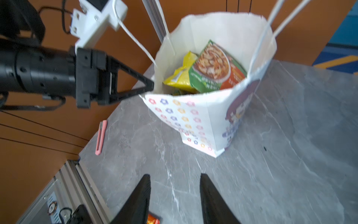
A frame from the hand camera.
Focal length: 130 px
- the green pouch at column 215, row 66 vertical misalignment, end effector frame: 1.9 inches up
- the green pouch at column 215, row 66 L/R of the jaws: right
- the green pouch at column 215, row 66 ahead of fingertips along the gripper's pointing direction: 7.4 inches
